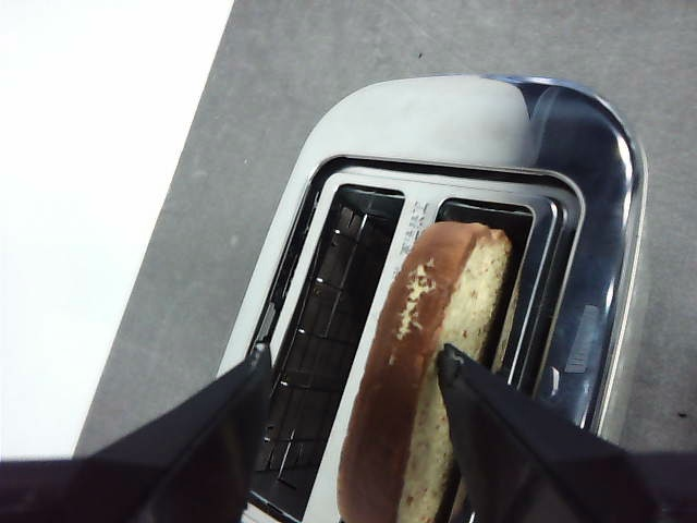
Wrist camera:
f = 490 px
In the left-right direction, the toaster located at (566, 131) is displaced from the claw by 7.7 centimetres right.
Pointing the TCP at the toaster located at (566, 131) means moving it in the image up.
The estimated depth of the toaster located at (566, 131) from the camera is 18.4 centimetres.
